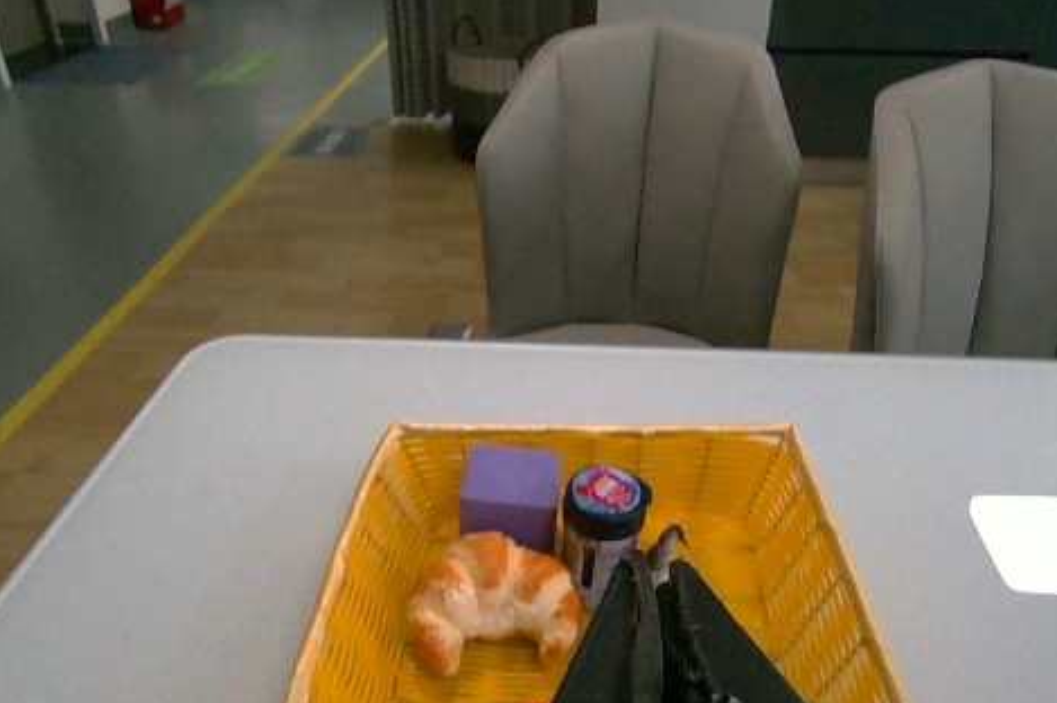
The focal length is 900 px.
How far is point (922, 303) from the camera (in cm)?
113.3
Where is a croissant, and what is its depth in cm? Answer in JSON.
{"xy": [494, 589], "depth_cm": 49.6}
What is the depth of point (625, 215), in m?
1.32
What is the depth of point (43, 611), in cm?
55.6
